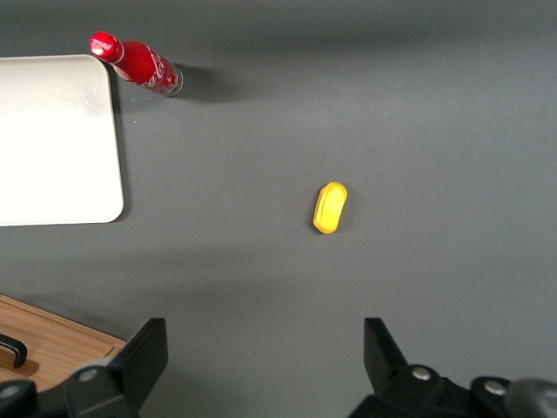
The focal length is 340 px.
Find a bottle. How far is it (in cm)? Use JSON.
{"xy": [136, 63], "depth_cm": 39.3}
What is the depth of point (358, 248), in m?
0.573
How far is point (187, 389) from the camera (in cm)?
61.9
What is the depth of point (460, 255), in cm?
57.5
